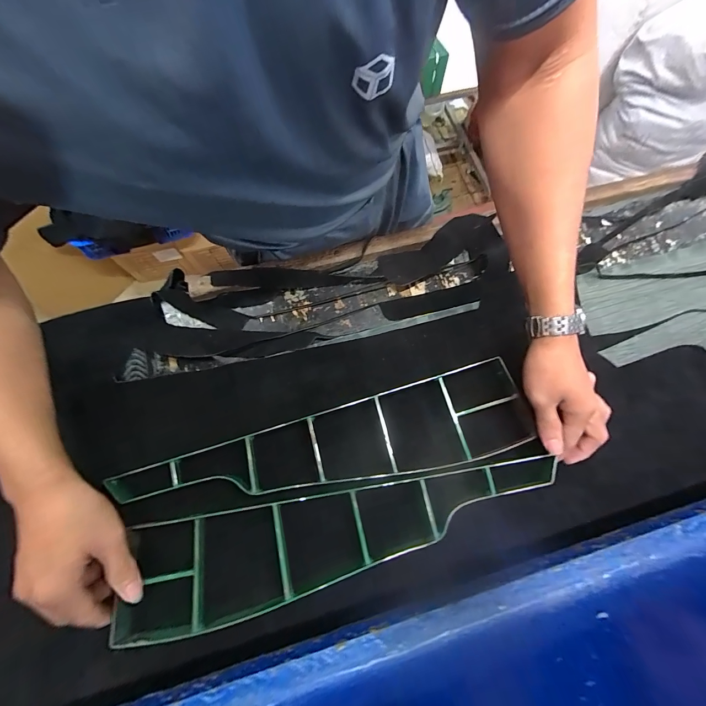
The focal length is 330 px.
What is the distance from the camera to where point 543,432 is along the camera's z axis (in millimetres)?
363

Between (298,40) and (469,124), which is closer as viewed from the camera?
(298,40)

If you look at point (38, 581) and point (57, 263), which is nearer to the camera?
point (38, 581)

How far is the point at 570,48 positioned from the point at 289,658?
19.88 inches

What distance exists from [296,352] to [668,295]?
1.758ft

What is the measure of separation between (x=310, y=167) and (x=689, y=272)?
1.927ft

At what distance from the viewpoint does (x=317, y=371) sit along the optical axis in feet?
1.456

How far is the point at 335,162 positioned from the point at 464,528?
414mm

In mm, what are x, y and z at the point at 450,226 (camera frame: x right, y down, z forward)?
(149, -193, 499)

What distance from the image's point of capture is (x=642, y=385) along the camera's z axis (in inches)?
16.97

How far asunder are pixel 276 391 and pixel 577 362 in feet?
1.163

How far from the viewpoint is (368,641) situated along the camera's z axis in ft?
0.831

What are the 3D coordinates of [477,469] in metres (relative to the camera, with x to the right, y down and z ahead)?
(0.143, 0.133, 0.372)

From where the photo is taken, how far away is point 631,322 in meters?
0.454

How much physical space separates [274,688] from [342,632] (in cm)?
5.9

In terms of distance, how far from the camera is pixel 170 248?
55.29 inches

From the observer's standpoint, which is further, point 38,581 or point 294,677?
point 38,581

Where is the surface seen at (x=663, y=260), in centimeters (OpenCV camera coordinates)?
(47.5, -14.2, 49.9)

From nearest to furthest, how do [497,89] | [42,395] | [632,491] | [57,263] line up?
[497,89], [42,395], [632,491], [57,263]

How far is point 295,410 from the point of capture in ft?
1.413

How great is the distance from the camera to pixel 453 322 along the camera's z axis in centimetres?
45.6

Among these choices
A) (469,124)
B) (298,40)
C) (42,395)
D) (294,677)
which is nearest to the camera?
(298,40)

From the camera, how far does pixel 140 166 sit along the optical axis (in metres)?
0.205
